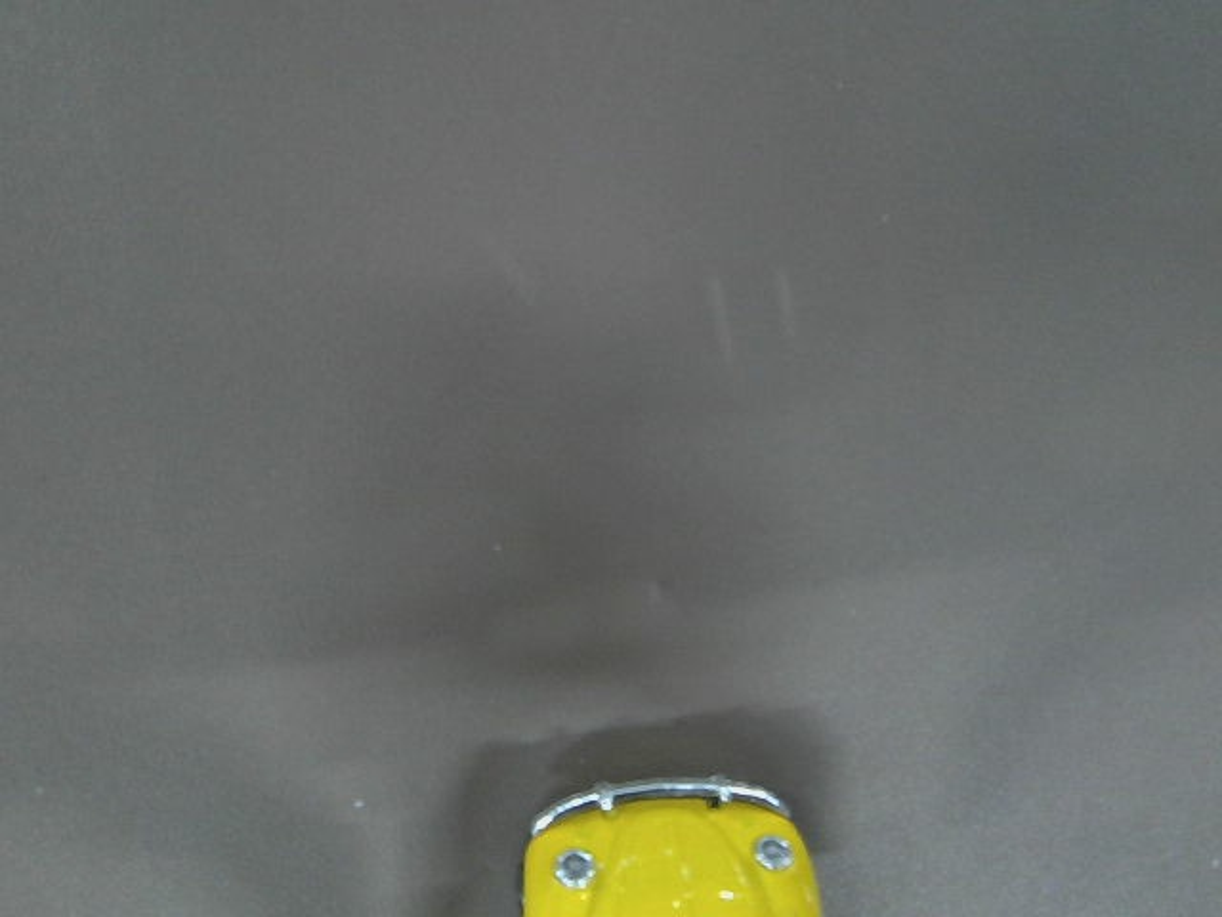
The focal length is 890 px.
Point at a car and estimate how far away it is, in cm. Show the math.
Pixel: (673, 845)
Endpoints: (527, 846), (804, 846)
Size in the image = 804 - 527 = 277 px
Physical size ≈ 4.4 cm
Depth = focal length · physical size / size in the image = 890 · 4.4 / 277 = 14.1 cm
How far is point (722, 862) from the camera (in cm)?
13.5
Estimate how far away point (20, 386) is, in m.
0.136
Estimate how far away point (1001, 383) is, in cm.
16.2
